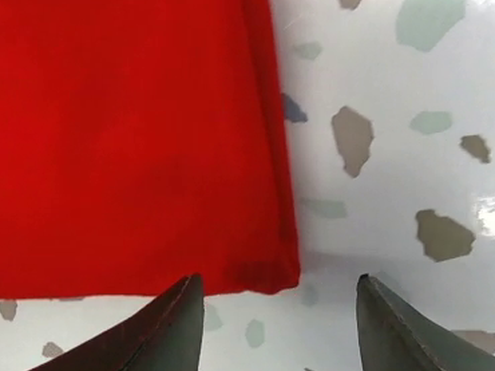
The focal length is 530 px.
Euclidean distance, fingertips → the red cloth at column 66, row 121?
8.8 centimeters.
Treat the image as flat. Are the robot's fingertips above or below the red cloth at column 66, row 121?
Below.
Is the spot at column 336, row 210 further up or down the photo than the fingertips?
Up.
